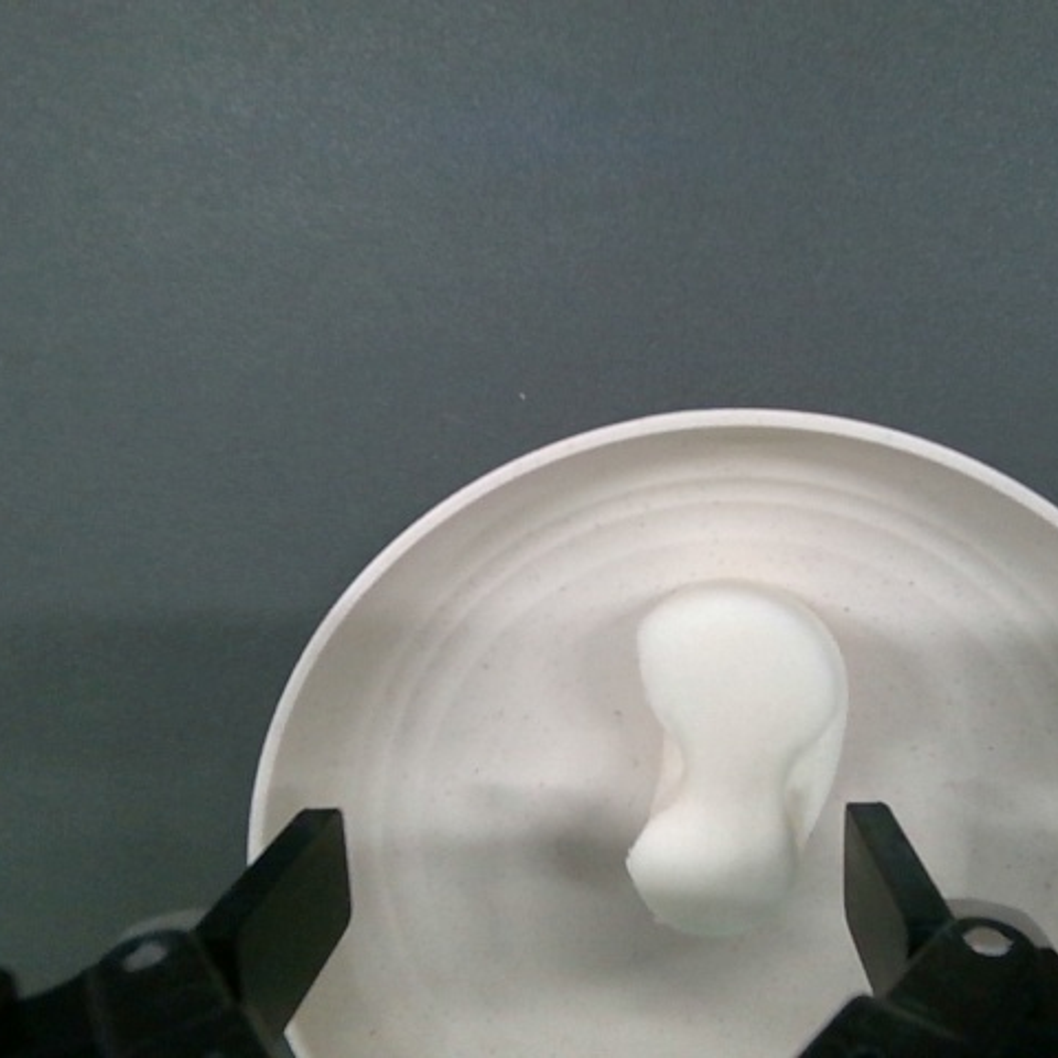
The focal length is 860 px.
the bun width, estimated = 3.7 centimeters.
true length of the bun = 7.5 centimeters.
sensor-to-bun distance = 17.7 centimeters.
